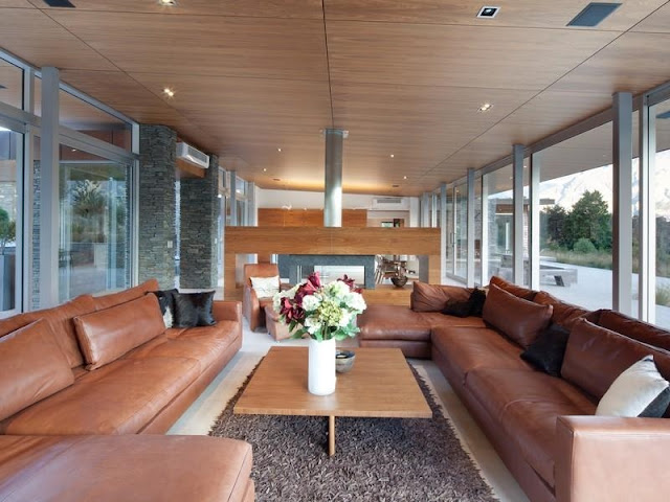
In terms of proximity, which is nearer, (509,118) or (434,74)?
(434,74)

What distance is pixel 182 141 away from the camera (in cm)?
673

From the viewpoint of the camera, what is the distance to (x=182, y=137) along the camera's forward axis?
21.8 feet

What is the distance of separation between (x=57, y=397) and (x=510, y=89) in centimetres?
461

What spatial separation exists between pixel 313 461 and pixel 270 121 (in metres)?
4.49

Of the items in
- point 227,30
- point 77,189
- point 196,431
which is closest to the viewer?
point 196,431

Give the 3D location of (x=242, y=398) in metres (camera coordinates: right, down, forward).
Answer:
(-0.52, 0.83, 2.15)

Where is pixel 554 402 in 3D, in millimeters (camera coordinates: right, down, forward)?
(1160, 800, 2035)

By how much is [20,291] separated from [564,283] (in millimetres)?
7155

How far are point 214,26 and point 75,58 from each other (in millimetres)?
1623

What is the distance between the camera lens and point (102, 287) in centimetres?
548

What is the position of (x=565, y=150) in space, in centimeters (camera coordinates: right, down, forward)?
(351, -154, 586)

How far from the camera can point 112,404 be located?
195cm

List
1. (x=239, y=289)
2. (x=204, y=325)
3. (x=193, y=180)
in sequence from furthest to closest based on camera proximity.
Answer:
1. (x=193, y=180)
2. (x=239, y=289)
3. (x=204, y=325)

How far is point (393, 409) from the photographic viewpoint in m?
2.05

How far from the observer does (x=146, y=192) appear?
6.04 metres

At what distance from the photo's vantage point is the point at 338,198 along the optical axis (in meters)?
6.34

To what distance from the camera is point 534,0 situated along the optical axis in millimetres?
2551

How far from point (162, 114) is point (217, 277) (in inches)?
156

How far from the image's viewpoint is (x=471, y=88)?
161 inches

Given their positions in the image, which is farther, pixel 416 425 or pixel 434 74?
pixel 434 74

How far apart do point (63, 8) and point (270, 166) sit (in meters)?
6.13

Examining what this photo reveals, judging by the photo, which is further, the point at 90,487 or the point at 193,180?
the point at 193,180
